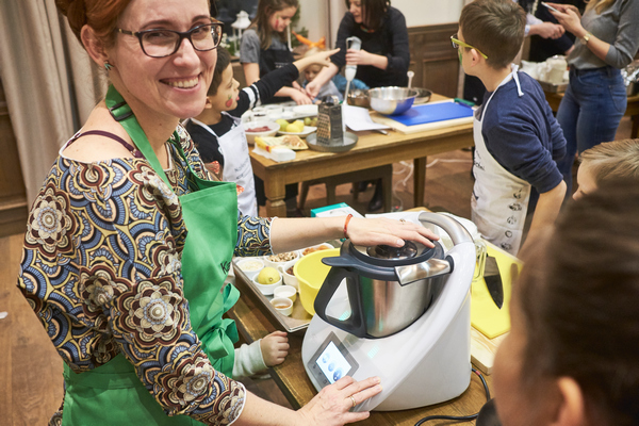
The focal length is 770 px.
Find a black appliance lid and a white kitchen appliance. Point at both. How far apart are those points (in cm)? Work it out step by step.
Black appliance lid: pixel (396, 254), depth ≈ 133.1 cm
White kitchen appliance: pixel (389, 342), depth ≈ 132.6 cm
Difference across the image ≈ 15.2 cm
Depth difference = 133.1 - 132.6 = 0.5 cm
Straight-line distance = sqrt(difference across the image^2 + depth difference^2) = sqrt(15.2^2 + 0.5^2) = 15.2 cm
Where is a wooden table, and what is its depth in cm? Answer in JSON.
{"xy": [361, 159], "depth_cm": 267.0}
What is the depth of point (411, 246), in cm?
135.4
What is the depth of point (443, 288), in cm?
130.5
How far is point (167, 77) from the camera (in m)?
1.23
